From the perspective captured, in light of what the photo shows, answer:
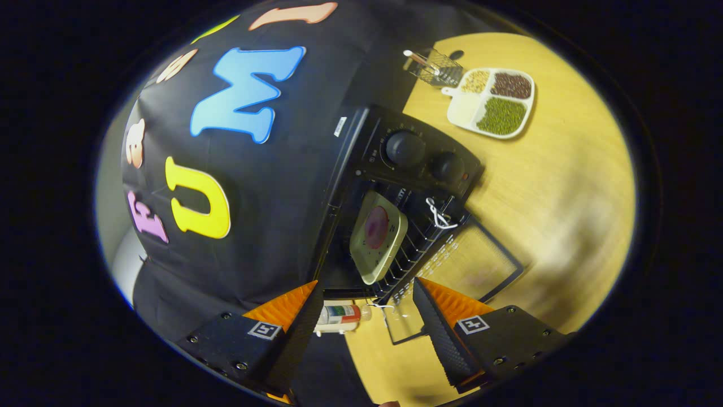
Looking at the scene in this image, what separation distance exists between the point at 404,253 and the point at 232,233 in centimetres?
57.6

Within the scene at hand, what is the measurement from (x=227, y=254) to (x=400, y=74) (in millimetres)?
908

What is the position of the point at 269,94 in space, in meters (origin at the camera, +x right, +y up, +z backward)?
(-0.225, 0.306, -0.307)

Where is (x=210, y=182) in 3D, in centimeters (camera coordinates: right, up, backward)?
(-45.0, 8.3, -38.3)

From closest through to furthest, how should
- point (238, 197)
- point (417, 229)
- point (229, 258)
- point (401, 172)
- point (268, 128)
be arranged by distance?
point (401, 172), point (417, 229), point (268, 128), point (238, 197), point (229, 258)

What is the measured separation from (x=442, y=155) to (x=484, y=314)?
0.556 ft

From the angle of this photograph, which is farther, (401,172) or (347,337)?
(347,337)

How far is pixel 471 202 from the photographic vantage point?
0.743 feet

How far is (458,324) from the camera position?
62 mm

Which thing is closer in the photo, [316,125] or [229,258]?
[316,125]

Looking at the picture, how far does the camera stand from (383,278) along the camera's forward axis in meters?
0.271

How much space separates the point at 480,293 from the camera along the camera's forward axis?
14.5 centimetres

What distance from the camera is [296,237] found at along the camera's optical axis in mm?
569

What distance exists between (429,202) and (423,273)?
0.387ft

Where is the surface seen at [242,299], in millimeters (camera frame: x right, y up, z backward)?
(-610, -525, -642)

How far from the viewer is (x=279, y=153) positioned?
0.403 metres

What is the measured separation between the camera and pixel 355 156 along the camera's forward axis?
152 millimetres

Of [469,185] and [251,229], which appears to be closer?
[469,185]

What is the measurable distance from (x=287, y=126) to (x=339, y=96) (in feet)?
0.492

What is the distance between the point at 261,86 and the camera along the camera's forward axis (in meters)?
0.285

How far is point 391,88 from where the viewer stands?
37.6cm

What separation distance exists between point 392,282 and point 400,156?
0.703 ft

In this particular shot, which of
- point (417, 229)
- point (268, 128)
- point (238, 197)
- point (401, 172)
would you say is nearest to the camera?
point (401, 172)
